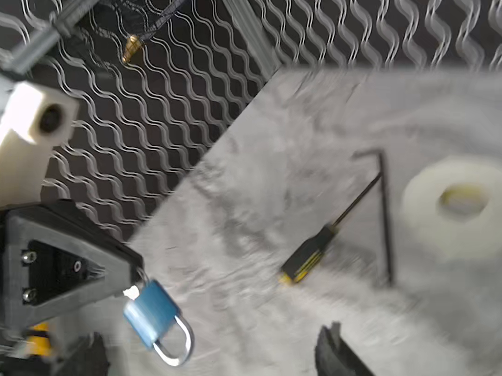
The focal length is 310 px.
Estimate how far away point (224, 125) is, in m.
0.849
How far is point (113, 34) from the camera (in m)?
0.651
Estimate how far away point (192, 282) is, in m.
0.522
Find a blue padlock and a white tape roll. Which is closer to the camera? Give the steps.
Blue padlock: at (151, 313), depth: about 16.6 cm
White tape roll: at (470, 207), depth: about 34.2 cm
Depths: 16.6 < 34.2
Answer: blue padlock
